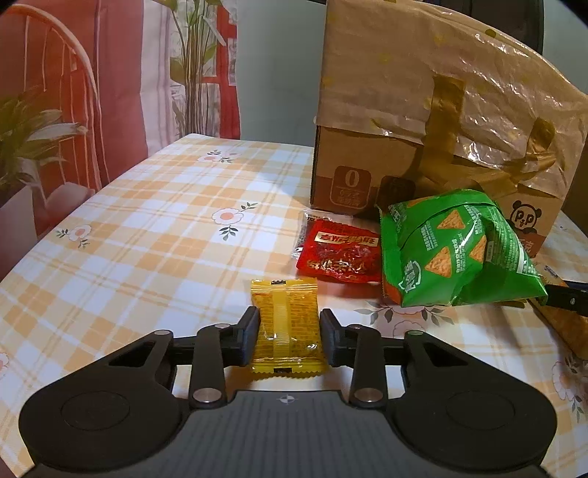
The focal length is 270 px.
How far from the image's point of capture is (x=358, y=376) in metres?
0.069

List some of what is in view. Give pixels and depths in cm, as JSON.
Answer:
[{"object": "green chips", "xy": [452, 250], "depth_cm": 14.8}, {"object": "red sachet", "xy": [340, 254], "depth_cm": 21.0}, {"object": "table", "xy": [165, 239], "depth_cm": 23.1}]

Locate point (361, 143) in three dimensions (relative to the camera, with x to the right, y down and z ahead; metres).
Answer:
(0.066, -0.095, 0.226)

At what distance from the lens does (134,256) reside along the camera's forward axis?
0.689 feet

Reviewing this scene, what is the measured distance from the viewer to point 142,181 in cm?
32.6

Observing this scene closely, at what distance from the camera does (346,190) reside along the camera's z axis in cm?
25.7

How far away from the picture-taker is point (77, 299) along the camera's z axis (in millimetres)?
166

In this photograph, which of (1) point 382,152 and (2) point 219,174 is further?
(2) point 219,174

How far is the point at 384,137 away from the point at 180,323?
0.219m

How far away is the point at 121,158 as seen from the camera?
1.261ft

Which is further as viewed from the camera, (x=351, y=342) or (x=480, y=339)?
(x=480, y=339)

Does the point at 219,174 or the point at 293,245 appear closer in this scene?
the point at 293,245

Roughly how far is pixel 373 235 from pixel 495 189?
118mm

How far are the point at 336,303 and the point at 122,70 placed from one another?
45.6cm

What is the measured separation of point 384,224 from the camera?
222mm

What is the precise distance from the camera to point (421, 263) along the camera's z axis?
0.157 metres

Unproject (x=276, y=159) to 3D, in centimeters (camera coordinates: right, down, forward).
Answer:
(-1.7, -13.4, 39.5)

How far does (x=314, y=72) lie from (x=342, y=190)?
1151mm
